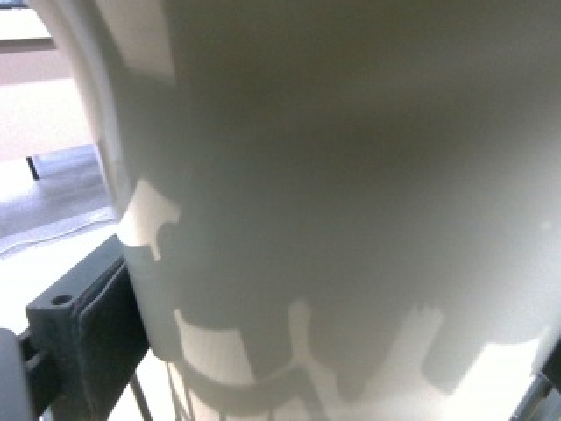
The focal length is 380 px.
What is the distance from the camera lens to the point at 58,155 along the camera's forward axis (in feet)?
7.224

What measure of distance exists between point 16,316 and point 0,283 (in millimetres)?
46

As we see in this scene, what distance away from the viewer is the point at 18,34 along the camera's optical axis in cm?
123.6

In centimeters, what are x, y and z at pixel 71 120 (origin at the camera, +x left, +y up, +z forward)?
(77.0, 33.3, 143.3)

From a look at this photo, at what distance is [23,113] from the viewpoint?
133.6cm

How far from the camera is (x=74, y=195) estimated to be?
179.6 cm

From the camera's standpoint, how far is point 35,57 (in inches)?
50.51

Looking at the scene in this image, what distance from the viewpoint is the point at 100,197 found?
1.786 metres

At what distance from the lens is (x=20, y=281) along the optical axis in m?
0.290

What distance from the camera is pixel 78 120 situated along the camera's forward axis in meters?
1.446

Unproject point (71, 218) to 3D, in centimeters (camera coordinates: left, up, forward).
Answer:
(87.6, -3.3, 163.2)

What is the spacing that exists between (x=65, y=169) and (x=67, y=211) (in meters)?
0.470

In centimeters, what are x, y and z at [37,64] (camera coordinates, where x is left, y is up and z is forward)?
(80.3, 48.6, 129.3)

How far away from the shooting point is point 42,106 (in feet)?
4.458

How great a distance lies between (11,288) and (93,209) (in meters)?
1.532

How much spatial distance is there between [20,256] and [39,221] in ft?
4.940
